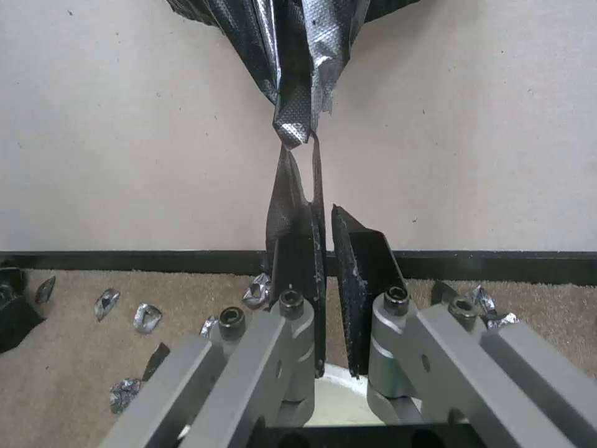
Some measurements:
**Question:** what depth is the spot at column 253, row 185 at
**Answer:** approximately 50.1 centimetres

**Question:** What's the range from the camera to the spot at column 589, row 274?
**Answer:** approximately 46.6 centimetres

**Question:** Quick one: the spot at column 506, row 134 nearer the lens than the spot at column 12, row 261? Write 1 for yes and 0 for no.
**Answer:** 1

